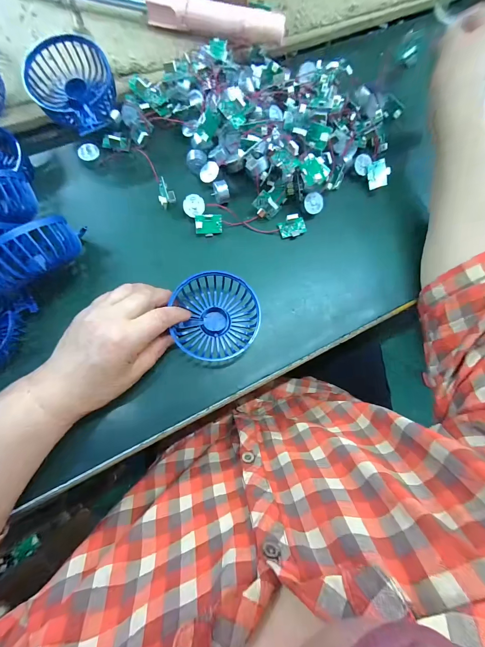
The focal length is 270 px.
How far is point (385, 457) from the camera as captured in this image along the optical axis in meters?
0.238

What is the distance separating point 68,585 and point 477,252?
1.493ft

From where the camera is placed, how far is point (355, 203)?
13.56 inches

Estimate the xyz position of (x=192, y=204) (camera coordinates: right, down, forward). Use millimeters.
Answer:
(-57, -135, 310)

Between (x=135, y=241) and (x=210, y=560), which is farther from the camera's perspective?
(x=135, y=241)

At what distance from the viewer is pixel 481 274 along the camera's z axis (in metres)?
0.259

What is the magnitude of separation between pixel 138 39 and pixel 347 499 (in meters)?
0.561

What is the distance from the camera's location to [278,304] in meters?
0.313

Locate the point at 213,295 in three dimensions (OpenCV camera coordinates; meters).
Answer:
(-0.031, -0.031, 0.300)

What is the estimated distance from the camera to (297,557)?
0.183 metres

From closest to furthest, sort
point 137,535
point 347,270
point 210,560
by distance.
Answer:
point 210,560
point 137,535
point 347,270

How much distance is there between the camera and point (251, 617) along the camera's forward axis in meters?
0.154

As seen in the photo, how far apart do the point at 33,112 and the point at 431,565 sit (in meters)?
0.546

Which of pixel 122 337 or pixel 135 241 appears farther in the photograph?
pixel 135 241

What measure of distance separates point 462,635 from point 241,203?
37.2 centimetres

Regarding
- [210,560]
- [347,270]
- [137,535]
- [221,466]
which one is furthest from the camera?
[347,270]

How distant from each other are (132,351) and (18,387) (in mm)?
94

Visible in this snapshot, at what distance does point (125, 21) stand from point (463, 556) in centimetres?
62.5

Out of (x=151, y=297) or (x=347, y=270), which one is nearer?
(x=151, y=297)

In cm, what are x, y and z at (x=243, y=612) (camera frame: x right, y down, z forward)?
(0.0, 16.1, 15.3)

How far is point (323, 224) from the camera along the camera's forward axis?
1.099 ft

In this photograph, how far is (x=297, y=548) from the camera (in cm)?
18.8

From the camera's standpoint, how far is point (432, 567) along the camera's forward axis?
15.2 centimetres
